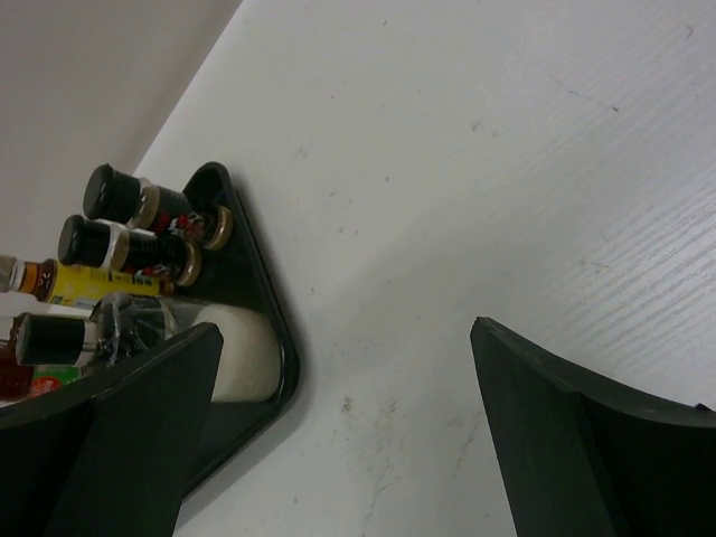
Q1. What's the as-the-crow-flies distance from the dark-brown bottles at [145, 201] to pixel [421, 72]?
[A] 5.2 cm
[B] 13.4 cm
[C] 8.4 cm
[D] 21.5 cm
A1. D

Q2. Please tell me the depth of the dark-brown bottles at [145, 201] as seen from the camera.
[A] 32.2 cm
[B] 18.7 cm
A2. A

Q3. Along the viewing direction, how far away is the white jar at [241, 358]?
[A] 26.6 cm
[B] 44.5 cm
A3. A

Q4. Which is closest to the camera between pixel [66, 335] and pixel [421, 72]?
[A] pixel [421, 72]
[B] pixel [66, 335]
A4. B

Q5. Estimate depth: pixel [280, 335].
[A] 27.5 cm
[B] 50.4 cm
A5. A

